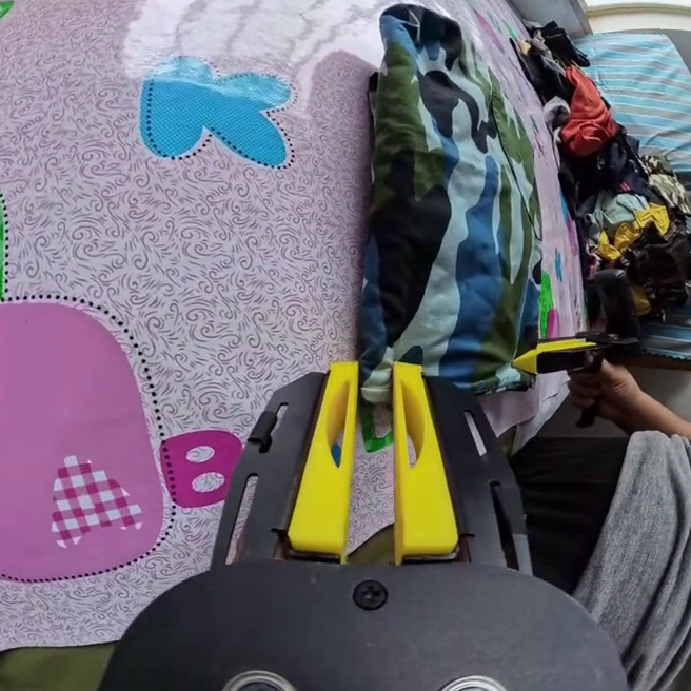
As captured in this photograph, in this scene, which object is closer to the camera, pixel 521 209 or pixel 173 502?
pixel 173 502

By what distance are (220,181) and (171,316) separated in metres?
0.076

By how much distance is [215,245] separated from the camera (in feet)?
0.460

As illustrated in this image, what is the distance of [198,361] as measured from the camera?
0.443 ft

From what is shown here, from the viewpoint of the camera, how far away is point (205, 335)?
13.8 cm

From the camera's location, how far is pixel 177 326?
129 millimetres

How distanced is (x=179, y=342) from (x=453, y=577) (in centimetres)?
14.0

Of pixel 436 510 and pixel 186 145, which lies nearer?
pixel 436 510

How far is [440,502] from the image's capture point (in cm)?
6.6

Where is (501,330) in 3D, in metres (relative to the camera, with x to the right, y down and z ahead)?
(0.145, -0.016, 0.252)

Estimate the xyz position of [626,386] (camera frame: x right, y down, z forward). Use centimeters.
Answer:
(34.1, 4.1, 25.5)

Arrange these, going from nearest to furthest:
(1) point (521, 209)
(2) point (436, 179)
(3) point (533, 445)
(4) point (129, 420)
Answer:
(4) point (129, 420)
(2) point (436, 179)
(1) point (521, 209)
(3) point (533, 445)

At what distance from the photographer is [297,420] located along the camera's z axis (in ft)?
0.303

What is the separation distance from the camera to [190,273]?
0.133 meters

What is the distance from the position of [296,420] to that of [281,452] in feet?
0.043

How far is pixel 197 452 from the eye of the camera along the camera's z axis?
0.132 meters

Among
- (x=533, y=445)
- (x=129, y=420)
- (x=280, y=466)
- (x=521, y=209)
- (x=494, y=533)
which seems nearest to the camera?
(x=494, y=533)

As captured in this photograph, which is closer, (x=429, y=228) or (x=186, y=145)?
(x=186, y=145)

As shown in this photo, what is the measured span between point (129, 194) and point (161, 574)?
7.66 inches

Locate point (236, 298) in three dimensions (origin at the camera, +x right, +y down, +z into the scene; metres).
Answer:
(-0.056, -0.025, 0.147)

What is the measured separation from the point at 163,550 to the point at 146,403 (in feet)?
0.260

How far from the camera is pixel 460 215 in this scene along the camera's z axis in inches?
7.65

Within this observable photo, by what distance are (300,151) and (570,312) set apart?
86.4 centimetres
